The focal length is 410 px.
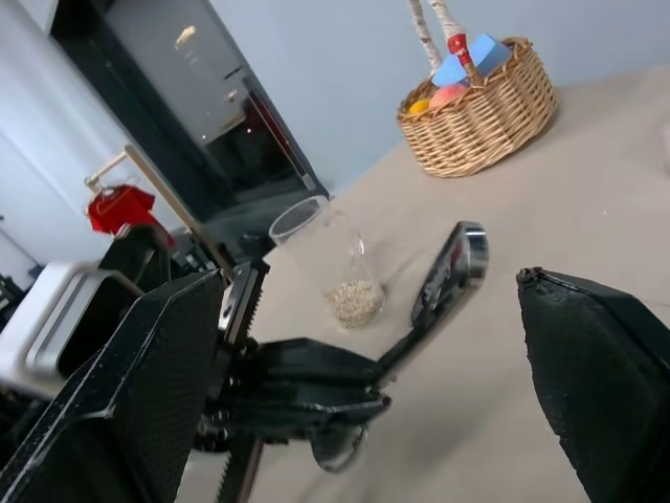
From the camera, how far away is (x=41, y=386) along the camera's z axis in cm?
12.8

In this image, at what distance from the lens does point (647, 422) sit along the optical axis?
60 mm

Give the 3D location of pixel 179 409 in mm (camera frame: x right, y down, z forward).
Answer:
(-26, 28, 72)

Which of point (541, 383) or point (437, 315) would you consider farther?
point (437, 315)

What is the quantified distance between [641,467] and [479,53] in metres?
0.548

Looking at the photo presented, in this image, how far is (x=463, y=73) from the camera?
533 mm

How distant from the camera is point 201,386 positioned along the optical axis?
0.268ft

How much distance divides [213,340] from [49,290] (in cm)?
8.2

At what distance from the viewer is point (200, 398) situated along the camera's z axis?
81 millimetres

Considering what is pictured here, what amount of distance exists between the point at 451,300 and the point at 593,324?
0.070 m

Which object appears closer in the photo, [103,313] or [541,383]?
[541,383]

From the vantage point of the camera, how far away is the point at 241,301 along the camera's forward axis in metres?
0.186

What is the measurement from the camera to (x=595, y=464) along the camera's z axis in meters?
0.069

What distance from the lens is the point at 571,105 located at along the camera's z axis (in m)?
0.527

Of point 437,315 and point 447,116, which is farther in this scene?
point 447,116

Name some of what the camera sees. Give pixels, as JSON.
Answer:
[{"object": "glass mug", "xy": [319, 252]}]

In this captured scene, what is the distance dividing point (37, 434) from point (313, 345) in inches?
4.48

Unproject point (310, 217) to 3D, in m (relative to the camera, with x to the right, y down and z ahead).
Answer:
(-0.018, -0.032, 0.398)
